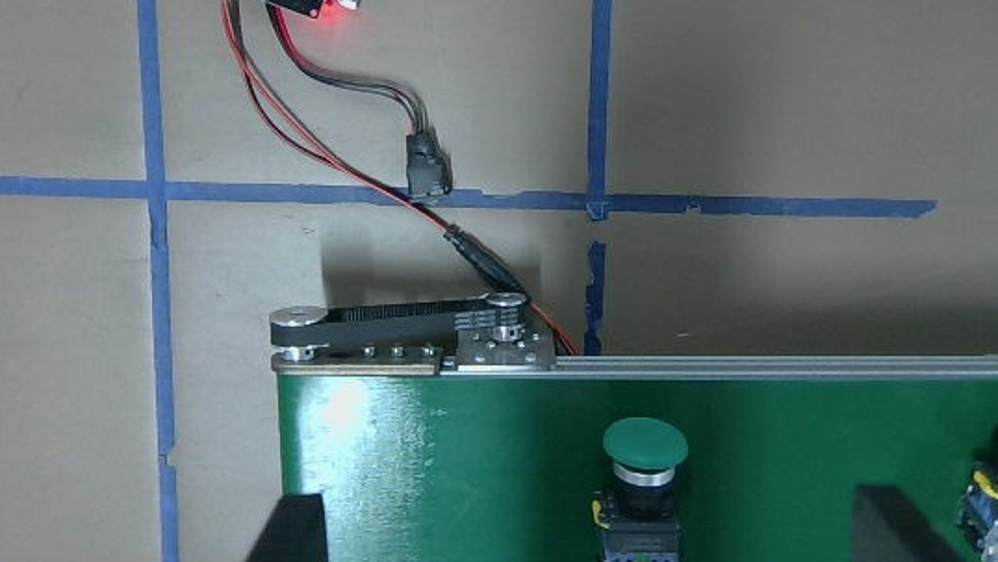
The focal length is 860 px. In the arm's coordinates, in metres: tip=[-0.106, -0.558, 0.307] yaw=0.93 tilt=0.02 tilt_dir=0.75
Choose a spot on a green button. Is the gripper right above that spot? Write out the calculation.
Green button: at (640, 442)
Where the gripper would land: (532, 237)
Error right in the image ≈ 0.048 m
Error up in the image ≈ -0.086 m
Image right, in the arm's axes = (cos(yaw), sin(yaw)) = (cos(0.93), sin(0.93)) = (0.598, 0.802)
Image up, in the arm's axes = (-sin(yaw), cos(yaw)) = (-0.802, 0.598)
Move = error right * image right + error up * image up = 0.048 * (0.598, 0.802) + (-0.086) * (-0.802, 0.598) = (0.098, -0.013) m
Target = tip + move = (-0.106, -0.558) + (0.098, -0.013) = (-0.008, -0.571) m
Distance to move = sqrt(0.098^2 + (-0.013)^2) = 0.099 m
Lined up (within 0.02 m)? 0.099 >= 0.02, so no
